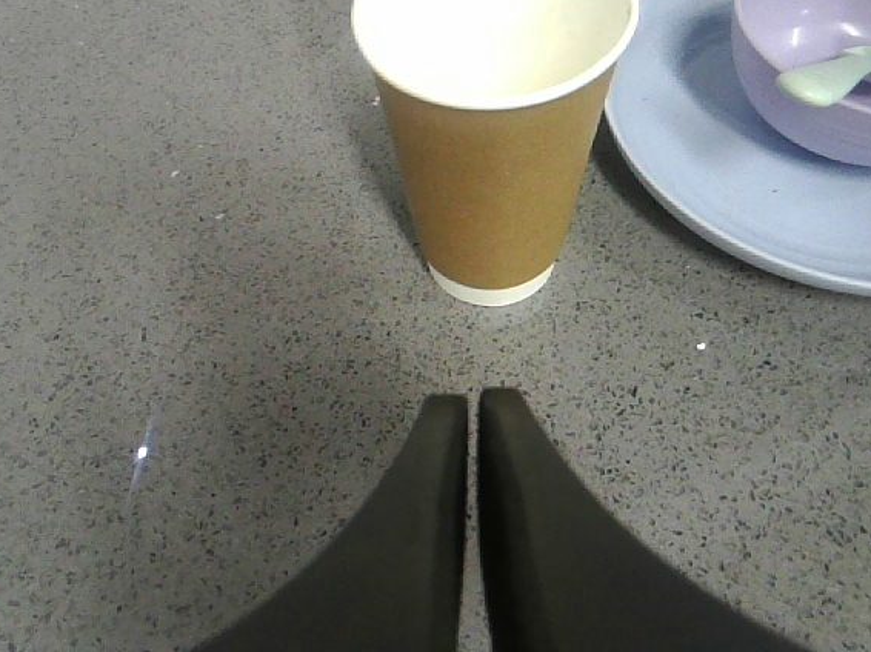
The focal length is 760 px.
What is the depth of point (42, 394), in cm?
30.2
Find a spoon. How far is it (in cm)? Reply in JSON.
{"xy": [817, 83], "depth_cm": 29.9}
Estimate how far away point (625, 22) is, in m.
0.228
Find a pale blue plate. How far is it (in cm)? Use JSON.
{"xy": [820, 222], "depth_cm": 32.9}
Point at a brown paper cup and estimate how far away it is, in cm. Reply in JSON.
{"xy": [493, 28], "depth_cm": 28.6}
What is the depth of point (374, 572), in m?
0.071
